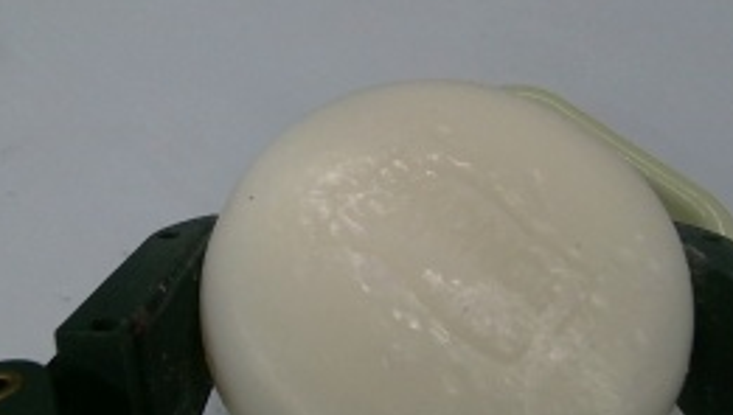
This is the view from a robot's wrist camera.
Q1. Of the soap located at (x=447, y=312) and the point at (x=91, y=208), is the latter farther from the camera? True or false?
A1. true

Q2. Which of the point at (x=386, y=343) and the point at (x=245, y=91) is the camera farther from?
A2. Measured from the camera, the farther of the point at (x=386, y=343) and the point at (x=245, y=91) is the point at (x=245, y=91).

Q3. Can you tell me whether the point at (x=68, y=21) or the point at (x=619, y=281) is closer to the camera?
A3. Comparing the point at (x=68, y=21) with the point at (x=619, y=281), the nearer to the camera is the point at (x=619, y=281).

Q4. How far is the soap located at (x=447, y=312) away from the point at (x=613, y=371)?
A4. The real-world distance between the soap located at (x=447, y=312) and the point at (x=613, y=371) is approximately 0.8 inches.

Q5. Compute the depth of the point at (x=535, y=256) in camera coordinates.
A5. The depth of the point at (x=535, y=256) is 3.0 inches.

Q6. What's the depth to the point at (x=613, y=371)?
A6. The camera is separated from the point at (x=613, y=371) by 2.7 inches.

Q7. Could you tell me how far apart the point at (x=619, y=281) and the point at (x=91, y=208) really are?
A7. The point at (x=619, y=281) and the point at (x=91, y=208) sit about 7.1 inches from each other.

